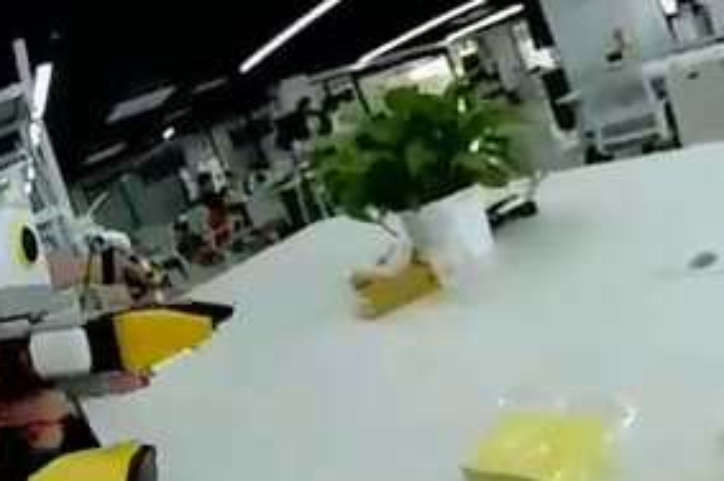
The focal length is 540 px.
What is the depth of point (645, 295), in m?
0.588
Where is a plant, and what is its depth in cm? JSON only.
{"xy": [418, 147], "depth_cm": 82.4}
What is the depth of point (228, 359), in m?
0.910
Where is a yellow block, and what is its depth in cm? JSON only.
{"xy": [535, 466], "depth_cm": 33.2}
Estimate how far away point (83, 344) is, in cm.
23.1
